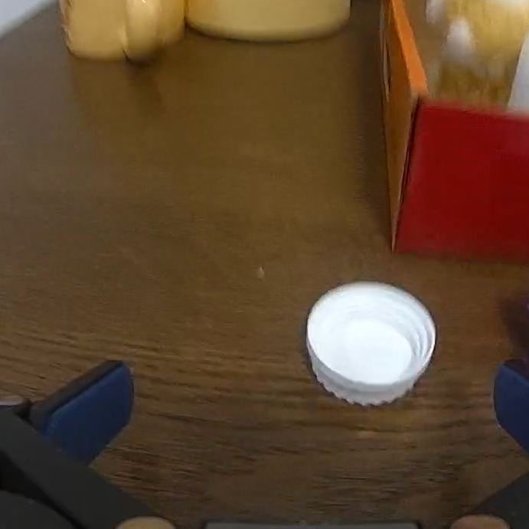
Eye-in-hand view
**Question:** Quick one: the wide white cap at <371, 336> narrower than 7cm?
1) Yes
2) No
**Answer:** 1

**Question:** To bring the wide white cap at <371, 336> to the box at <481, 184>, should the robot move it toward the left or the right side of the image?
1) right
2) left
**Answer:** 1

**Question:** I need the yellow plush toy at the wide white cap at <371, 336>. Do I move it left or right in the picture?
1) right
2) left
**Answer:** 2

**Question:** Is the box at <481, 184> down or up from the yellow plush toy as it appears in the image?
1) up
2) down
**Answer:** 2

